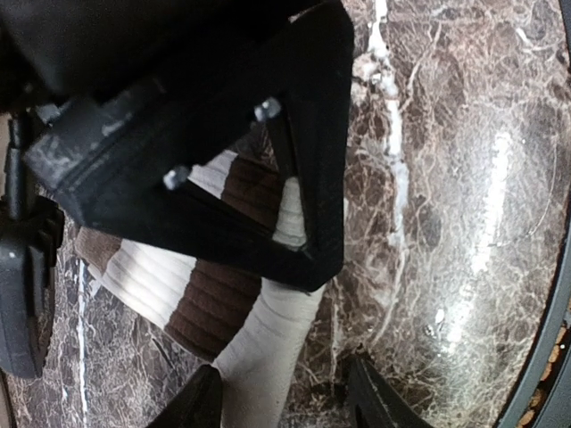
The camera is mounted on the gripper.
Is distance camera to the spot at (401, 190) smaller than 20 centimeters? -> yes
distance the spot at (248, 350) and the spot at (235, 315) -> 2.0 centimeters
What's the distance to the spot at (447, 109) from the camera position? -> 10.4 centimeters
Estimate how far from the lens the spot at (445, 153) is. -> 10.2 centimeters
